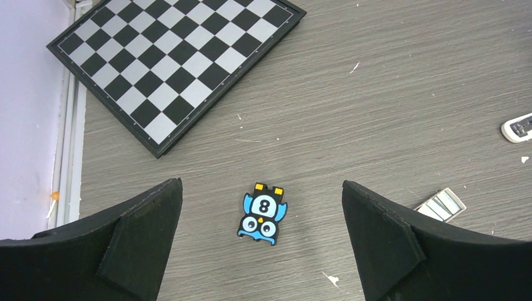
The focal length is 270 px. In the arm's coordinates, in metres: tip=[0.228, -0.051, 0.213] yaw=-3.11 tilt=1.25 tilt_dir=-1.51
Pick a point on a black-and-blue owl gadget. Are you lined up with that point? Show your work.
Black-and-blue owl gadget: pixel (262, 214)
Where the gripper would land if it went straight down: (280, 224)
Error right in the picture ≈ -0.021 m
Error up in the picture ≈ 0.011 m
Picture right, in the arm's axes = (cos(yaw), sin(yaw)) = (cos(-3.11), sin(-3.11)) = (-1.000, -0.032)
Picture up, in the arm's axes = (-sin(yaw), cos(yaw)) = (0.032, -1.000)
Move = error right * picture right + error up * picture up = -0.021 * (-1.000, -0.032) + 0.011 * (0.032, -1.000) = (0.021, -0.010) m
Target = tip + move = (0.228, -0.051) + (0.021, -0.010) = (0.249, -0.061) m
Distance to move = sqrt(0.021^2 + (-0.010)^2) = 0.023 m
Lined up (within 0.02 m)? 0.023 >= 0.02, so no
